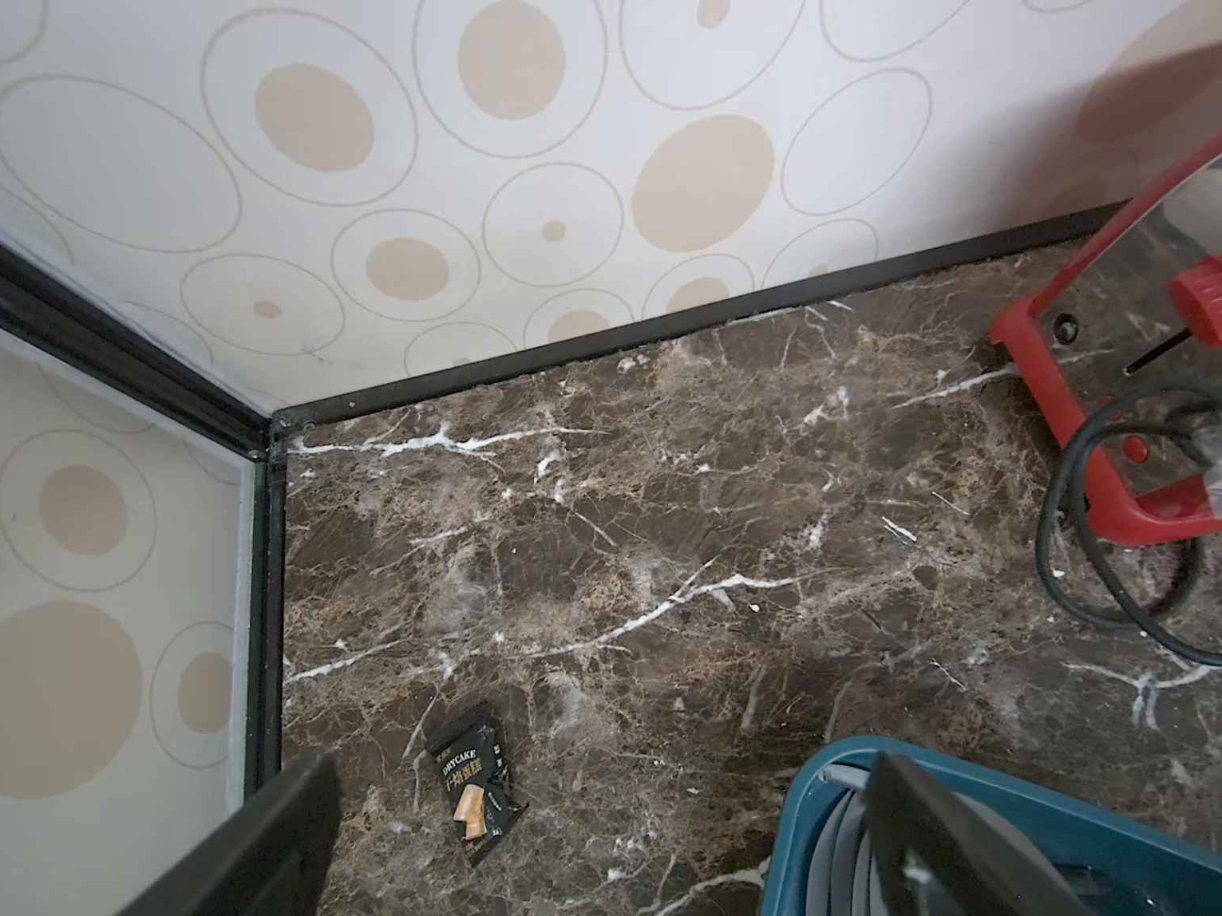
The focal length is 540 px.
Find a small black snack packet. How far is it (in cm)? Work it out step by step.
Pixel: (469, 756)
Edge pixels: (448, 795), (509, 774)
Apparent size = sqrt((509 - 448)^2 + (795 - 774)^2) = 65 px
Actual size ≈ 4.0 cm
Distance from the camera = focal length * actual size / apparent size = 540 * 4.0 / 65 = 33.2 cm
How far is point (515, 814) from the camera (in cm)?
34.3
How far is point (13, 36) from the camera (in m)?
0.237
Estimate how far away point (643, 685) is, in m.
0.375
